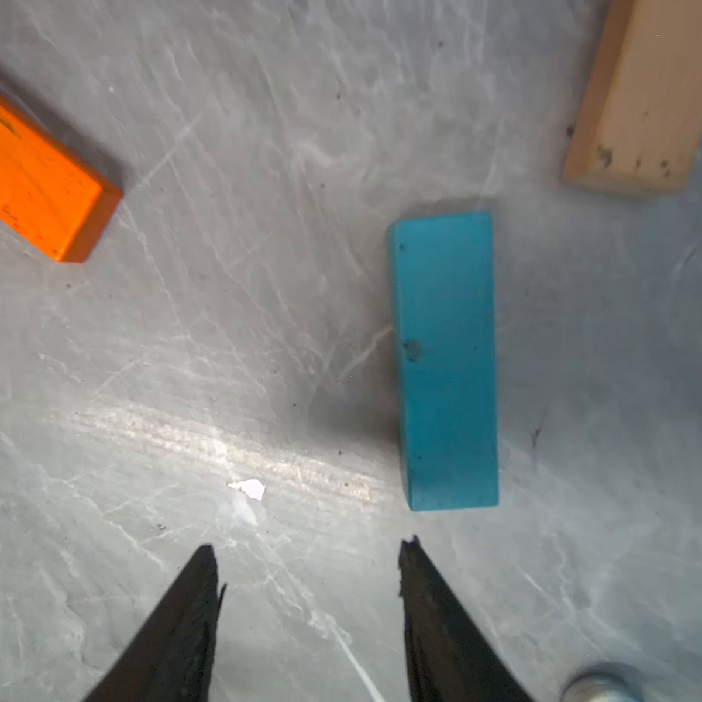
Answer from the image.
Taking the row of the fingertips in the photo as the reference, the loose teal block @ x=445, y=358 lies above it.
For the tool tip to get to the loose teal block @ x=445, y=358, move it 4.2 cm right, 2.8 cm up and 4.7 cm forward.
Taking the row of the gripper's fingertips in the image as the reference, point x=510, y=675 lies below it.
